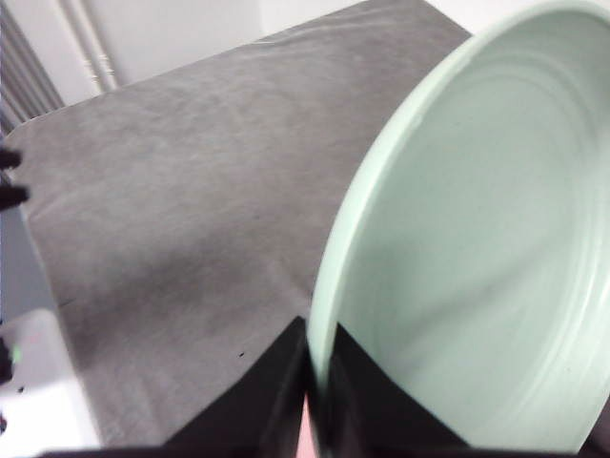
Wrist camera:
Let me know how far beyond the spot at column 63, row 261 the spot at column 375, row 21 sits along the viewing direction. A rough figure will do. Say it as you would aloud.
twenty-nine centimetres

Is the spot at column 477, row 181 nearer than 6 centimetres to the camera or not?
no

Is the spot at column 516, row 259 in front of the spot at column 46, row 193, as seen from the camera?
yes

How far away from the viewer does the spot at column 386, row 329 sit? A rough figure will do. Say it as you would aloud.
fourteen centimetres

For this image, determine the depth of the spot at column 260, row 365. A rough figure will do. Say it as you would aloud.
nine centimetres

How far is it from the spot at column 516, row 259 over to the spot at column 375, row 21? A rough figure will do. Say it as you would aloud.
seventy-five centimetres

